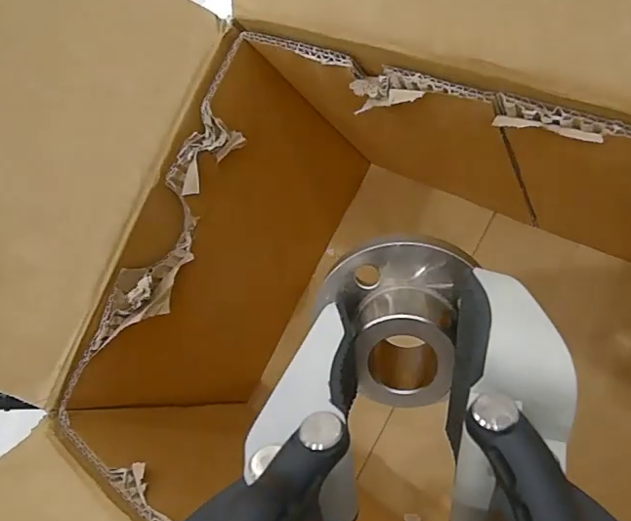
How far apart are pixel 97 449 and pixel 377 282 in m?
0.195

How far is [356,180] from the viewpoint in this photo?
37.7 centimetres

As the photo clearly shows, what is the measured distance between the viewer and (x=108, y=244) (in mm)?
259

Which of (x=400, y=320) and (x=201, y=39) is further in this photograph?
(x=201, y=39)

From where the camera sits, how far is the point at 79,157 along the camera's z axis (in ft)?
0.835

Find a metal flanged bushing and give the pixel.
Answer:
(399, 336)

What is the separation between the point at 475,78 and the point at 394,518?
0.278 meters

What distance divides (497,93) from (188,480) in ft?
0.788

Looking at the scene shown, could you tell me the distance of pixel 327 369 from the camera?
0.333ft

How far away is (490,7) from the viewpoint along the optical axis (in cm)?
17.0

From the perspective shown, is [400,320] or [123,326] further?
[123,326]

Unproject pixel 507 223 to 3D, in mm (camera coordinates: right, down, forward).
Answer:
(133, -24, 319)

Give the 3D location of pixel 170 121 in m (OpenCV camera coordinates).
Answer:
(-0.069, -0.065, 0.251)

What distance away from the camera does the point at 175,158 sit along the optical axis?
257mm

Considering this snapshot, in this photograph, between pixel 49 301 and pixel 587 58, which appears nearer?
pixel 587 58

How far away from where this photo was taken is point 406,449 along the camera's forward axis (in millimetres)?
326

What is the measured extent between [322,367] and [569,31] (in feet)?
0.464

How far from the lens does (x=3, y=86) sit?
25.1 cm
